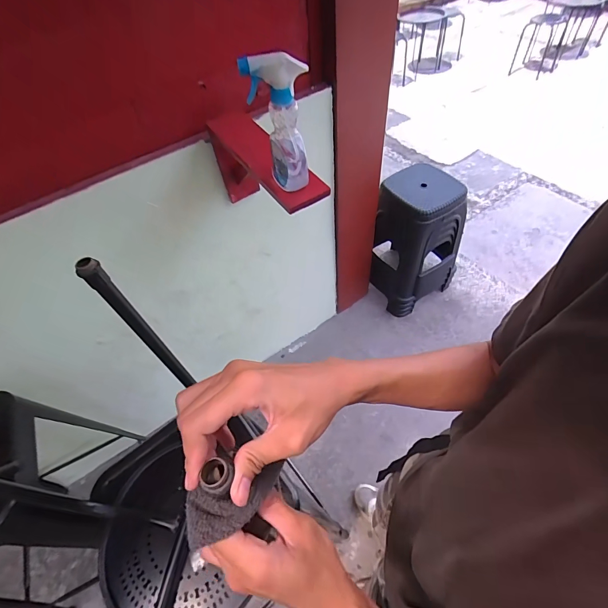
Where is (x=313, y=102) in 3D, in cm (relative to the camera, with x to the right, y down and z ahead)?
(2.5, -53.0, 90.9)

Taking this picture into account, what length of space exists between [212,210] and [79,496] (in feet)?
4.014

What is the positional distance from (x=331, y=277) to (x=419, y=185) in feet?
1.652

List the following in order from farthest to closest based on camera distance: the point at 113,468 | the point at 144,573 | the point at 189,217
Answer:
the point at 189,217 → the point at 113,468 → the point at 144,573

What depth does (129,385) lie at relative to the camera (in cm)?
118.2

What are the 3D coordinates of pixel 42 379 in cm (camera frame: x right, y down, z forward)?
(-70.7, 20.4, 93.6)

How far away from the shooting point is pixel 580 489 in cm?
17.2

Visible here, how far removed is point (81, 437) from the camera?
121.7cm

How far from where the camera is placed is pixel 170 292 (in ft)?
3.341

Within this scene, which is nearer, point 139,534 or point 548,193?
point 139,534

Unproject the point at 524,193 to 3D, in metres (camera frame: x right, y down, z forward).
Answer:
(1.419, -0.714, 2.232)

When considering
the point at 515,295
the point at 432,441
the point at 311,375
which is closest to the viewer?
the point at 311,375

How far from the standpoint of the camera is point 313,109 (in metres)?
0.933

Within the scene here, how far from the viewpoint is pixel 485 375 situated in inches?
13.85

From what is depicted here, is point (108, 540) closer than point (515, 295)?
Yes

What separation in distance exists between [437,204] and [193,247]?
0.882 m

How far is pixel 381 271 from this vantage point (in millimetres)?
1576

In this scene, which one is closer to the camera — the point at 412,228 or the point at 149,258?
the point at 149,258

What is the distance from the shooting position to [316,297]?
1.547 meters

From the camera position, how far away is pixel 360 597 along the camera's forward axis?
263mm

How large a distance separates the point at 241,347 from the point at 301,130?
0.860 metres

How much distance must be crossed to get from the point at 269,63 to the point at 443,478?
1.790ft

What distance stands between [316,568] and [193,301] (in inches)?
37.17
